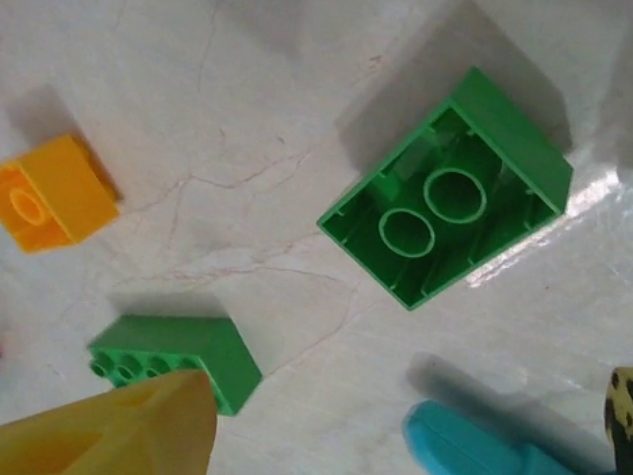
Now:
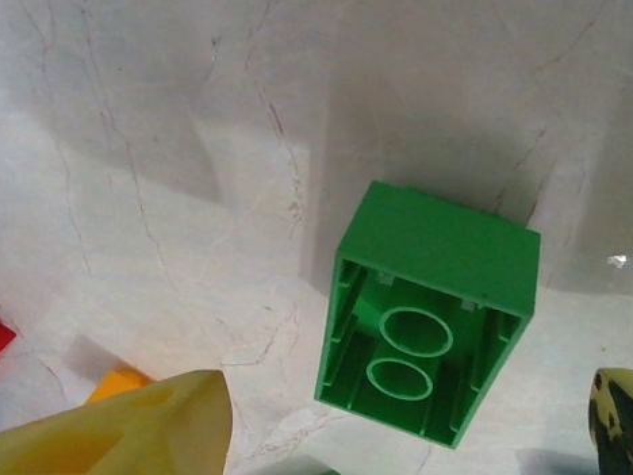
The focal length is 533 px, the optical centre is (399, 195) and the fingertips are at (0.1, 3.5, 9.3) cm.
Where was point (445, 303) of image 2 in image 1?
[491, 181]
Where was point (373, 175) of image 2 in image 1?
[472, 64]
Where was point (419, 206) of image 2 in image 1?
[503, 102]
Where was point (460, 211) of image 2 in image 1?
[526, 122]
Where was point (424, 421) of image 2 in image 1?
[396, 279]
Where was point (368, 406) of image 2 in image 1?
[356, 248]
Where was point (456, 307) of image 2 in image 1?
[492, 191]
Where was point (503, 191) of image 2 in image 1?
[558, 126]
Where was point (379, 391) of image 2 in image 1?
[379, 238]
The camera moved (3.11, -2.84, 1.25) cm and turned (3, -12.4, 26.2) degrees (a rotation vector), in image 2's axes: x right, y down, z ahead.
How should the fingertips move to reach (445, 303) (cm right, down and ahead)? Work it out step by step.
Same point in image 1: (491, 181)
Lens distortion: small
Without the rotation = (491, 181) rotated by (-3, 12.4, -26.2) degrees = (601, 139)
Shift in y = 139 - 303 = -164 px
Pixels from centre = 139 - 195 = -56 px
Depth = (focal length × move down - pixels from centre × move ahead) / shift = (533 × (-2.84) - (-56) × 1.25) / (-164) = (-1513.72 - (-70)) / (-164) = -1443.72 / (-164) = 8.8 cm
Right of the camera = (x - centre x) × depth / focal length = (445 - 399) × 8.8 / 533 = 0.8 cm
Down from the camera = (y - centre y) × depth / focal length = (303 - 195) × 8.8 / 533 = 1.8 cm
Offset = (right, down, depth) - fingertips = (0.8, 1.8, 8.8) - (0.1, 3.5, 9.3) = (0.7, -1.7, -0.5) cm
Between the fingers? maybe
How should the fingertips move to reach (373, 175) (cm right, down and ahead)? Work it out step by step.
Same point in image 1: (472, 64)
Lens distortion: small
Without the rotation = (472, 64) rotated by (-3, 12.4, -26.2) degrees = (526, 42)
Shift in x = 526 - 373 = 153 px
Pixels from centre = 526 - 399 = 127 px
Depth = (focal length × move right - pixels from centre × move ahead) / shift = (533 × 3.11 - 127 × 1.25) / 153 = (1657.63 - 158.75) / 153 = 1498.88 / 153 = 9.8 cm
Right of the camera = (x - centre x) × depth / focal length = (373 - 399) × 9.8 / 533 = -0.5 cm
Down from the camera = (y - centre y) × depth / focal length = (175 - 195) × 9.8 / 533 = -0.4 cm
Offset = (right, down, depth) - fingertips = (-0.5, -0.4, 9.8) - (0.1, 3.5, 9.3) = (-0.6, -3.9, 0.5) cm
Between the fingers? no
